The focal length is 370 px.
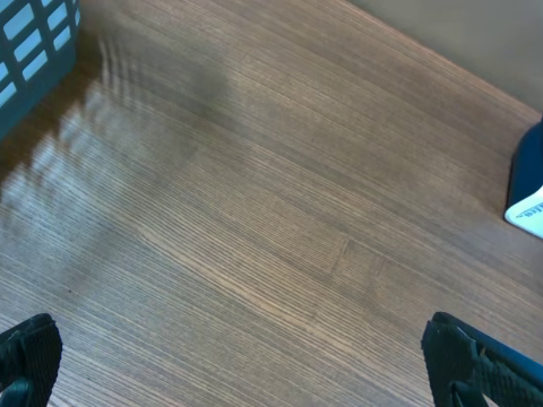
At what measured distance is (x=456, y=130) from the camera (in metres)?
0.431

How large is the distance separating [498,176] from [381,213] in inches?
6.21

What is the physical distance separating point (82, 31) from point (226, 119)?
172 mm

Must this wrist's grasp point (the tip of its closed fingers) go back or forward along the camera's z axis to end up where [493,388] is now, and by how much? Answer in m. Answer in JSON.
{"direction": "back", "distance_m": 0.021}

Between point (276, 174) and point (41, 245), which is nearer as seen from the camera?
point (41, 245)

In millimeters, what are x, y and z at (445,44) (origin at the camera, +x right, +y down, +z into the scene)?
(211, -194, 463)

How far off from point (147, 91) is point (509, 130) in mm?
414

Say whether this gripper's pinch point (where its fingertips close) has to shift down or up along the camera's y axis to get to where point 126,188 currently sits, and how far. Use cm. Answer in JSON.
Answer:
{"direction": "up", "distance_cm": 4.7}

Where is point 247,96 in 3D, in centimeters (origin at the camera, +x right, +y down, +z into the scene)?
(-2.6, -10.9, 37.6)

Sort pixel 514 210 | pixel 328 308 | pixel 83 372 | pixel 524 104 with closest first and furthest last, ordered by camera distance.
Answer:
pixel 83 372
pixel 328 308
pixel 514 210
pixel 524 104

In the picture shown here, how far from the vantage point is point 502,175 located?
1.391 feet

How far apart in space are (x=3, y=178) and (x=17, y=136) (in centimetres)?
4.0

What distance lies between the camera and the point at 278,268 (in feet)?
1.047

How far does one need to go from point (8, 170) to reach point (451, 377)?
0.335 metres

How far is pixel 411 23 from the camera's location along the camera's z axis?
46.0cm

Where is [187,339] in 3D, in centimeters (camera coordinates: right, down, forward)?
(-6.5, 10.6, 27.9)

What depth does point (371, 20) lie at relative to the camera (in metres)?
0.463

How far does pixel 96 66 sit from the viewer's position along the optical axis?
34.4cm

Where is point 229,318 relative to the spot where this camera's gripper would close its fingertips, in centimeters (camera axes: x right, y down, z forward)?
(-2.6, 5.8, 19.9)

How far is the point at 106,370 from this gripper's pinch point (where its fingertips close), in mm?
216

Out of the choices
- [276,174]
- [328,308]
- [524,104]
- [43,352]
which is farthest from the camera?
[524,104]

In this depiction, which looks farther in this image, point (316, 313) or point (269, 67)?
point (269, 67)

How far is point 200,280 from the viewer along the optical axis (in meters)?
0.298

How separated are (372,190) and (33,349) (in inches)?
13.17

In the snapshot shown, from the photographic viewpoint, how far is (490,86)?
472mm

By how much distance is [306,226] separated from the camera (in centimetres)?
34.0

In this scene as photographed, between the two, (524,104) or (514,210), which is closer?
(514,210)
